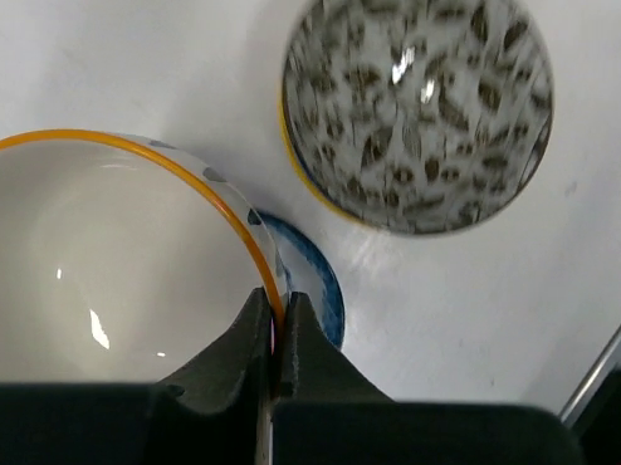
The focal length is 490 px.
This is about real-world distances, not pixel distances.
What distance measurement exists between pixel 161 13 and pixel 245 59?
5.1cm

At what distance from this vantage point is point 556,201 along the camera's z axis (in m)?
0.31

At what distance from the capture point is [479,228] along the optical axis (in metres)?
0.31

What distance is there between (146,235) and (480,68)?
0.571 feet

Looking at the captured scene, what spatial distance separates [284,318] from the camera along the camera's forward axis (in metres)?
0.12

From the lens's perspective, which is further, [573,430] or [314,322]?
[573,430]

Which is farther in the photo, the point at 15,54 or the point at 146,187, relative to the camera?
the point at 15,54

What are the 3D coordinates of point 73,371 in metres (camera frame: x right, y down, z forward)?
(-0.083, 0.048, 0.168)

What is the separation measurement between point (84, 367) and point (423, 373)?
0.712 feet

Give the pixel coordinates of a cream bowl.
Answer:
[68, 267]

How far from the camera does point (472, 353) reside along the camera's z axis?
31.9 cm

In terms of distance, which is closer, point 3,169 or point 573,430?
point 3,169

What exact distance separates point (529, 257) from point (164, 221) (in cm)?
24.4

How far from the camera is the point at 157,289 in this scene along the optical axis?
0.539 ft

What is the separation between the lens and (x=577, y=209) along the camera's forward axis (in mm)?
310

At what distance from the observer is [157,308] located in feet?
0.55

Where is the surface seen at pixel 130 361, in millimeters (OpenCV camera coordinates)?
(-64, 46, 172)

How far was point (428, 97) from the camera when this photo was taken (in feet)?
0.83
